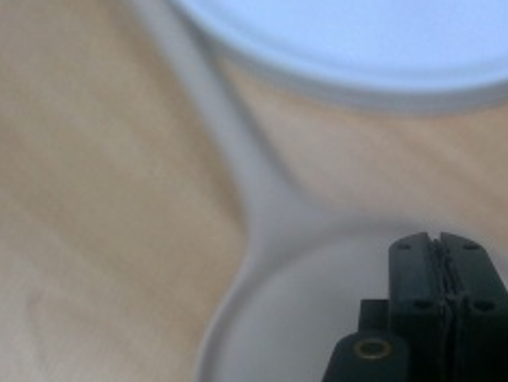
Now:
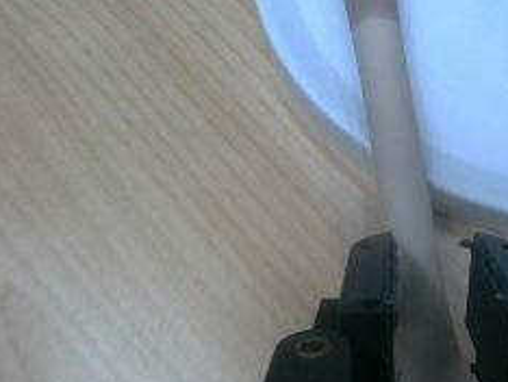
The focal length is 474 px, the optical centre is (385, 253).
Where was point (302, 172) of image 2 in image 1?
[187, 75]
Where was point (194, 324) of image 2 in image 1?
[94, 189]
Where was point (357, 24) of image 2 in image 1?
out of view
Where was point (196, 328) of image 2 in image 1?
[96, 192]
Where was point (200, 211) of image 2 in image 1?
[98, 107]
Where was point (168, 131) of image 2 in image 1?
[67, 48]
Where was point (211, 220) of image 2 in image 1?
[108, 113]
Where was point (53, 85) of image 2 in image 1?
out of view
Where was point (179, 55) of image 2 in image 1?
out of view
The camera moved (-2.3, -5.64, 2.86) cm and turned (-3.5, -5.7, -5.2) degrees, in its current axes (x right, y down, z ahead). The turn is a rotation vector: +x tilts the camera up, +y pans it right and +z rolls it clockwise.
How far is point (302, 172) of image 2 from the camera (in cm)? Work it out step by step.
Same point in image 1: (187, 75)
Lens distortion: small
With the camera's turn undone = (187, 75) rotated by (3.5, 5.7, 5.2) degrees = (254, 33)
Shift in y = 33 − 172 = -139 px
Pixels from centre = 33 − 253 = -220 px
Depth = (focal length × move down − pixels from centre × move ahead) ÷ shift = (474 × (-5.64) − (-220) × 2.86) ÷ (-139) = (-2673.36 − (-629.2)) ÷ (-139) = -2044.16 ÷ (-139) = 14.7 cm
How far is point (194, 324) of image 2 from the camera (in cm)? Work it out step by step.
Same point in image 1: (94, 189)
Lens distortion: small
With the camera's turn undone = (94, 189) rotated by (3.5, 5.7, 5.2) degrees = (160, 140)
Shift in y = 140 − 324 = -184 px
Pixels from centre = 140 − 253 = -113 px
Depth = (focal length × move down − pixels from centre × move ahead) ÷ shift = (474 × (-5.64) − (-113) × 2.86) ÷ (-184) = (-2673.36 − (-323.18)) ÷ (-184) = -2350.18 ÷ (-184) = 12.8 cm
